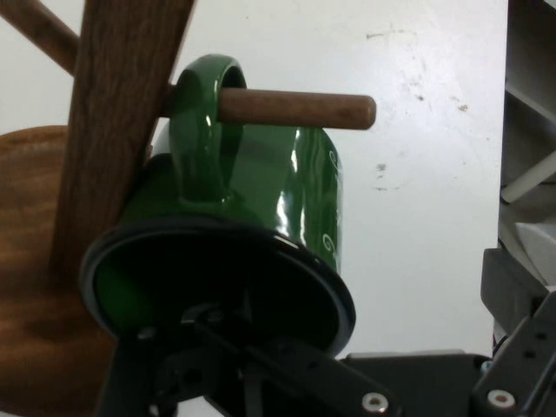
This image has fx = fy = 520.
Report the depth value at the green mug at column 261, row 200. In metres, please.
around 0.158m
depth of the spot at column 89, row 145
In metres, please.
around 0.166m
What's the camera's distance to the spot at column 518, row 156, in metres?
around 1.379m
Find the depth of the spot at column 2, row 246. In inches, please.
around 9.4in
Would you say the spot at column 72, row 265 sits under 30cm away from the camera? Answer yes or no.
yes
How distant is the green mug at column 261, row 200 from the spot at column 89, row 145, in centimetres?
around 5.8cm
